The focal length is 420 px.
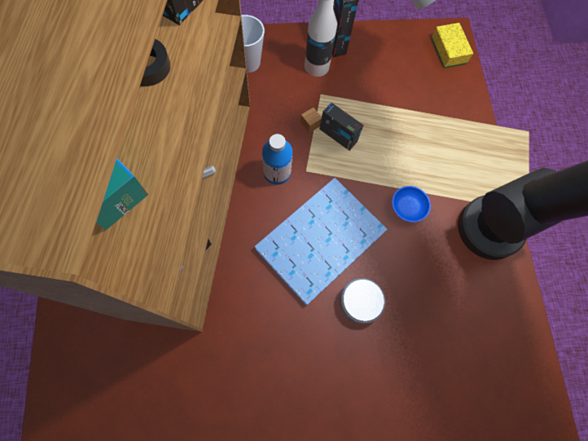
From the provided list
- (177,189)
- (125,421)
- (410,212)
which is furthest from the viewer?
(410,212)

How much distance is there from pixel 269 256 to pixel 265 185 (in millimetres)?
162

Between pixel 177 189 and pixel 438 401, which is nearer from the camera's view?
pixel 177 189

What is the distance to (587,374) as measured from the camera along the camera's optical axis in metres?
1.433

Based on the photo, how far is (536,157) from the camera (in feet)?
5.519

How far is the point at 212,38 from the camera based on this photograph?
0.695 metres

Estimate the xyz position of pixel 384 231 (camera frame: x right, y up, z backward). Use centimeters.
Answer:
(18.8, -2.3, -88.1)

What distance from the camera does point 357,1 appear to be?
0.876 m

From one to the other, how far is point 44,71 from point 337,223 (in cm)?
62.0

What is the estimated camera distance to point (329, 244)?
863mm

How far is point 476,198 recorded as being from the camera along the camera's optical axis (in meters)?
0.893

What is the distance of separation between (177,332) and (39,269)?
0.550 meters

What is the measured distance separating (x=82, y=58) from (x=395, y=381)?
2.388 ft

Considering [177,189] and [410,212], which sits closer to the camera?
[177,189]

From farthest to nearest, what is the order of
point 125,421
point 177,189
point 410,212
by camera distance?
point 410,212 > point 125,421 > point 177,189

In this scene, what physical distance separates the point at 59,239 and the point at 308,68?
81.2cm

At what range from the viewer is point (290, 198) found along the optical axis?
91.0 cm

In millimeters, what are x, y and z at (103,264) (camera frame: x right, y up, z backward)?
(-195, -45, -437)

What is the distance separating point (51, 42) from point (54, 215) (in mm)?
157

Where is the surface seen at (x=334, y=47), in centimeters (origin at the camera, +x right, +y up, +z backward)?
(9.6, 41.0, -100.1)

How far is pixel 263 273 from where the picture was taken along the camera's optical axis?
85.7 cm

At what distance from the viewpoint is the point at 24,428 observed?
0.755 metres

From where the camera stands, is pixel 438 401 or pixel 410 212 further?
pixel 410 212
